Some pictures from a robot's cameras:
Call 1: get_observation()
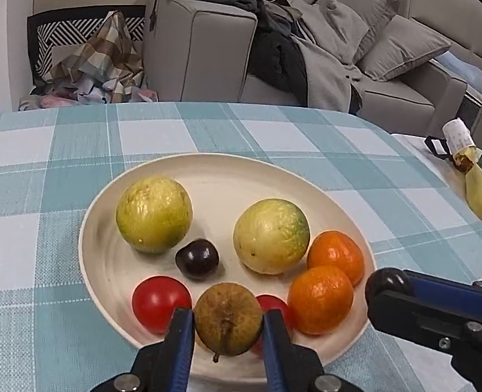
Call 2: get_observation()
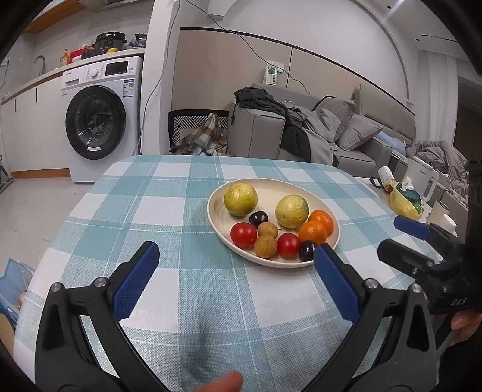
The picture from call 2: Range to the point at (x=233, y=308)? The depth is 153 mm.
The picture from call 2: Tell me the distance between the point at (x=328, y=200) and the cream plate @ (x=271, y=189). Roughly 133 mm.
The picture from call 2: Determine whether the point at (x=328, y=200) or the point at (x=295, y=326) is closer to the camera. Going with the point at (x=295, y=326).
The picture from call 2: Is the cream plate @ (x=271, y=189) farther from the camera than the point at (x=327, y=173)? No
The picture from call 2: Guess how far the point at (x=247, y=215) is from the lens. About 279 mm.
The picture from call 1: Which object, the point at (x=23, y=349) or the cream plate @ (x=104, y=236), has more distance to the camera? Looks like the cream plate @ (x=104, y=236).
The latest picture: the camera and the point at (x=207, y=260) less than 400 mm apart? Yes
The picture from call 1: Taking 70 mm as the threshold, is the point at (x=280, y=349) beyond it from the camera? Yes
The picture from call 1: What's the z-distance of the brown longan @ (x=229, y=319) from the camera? About 110 mm.
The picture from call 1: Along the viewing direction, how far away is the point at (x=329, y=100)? About 1019 mm.
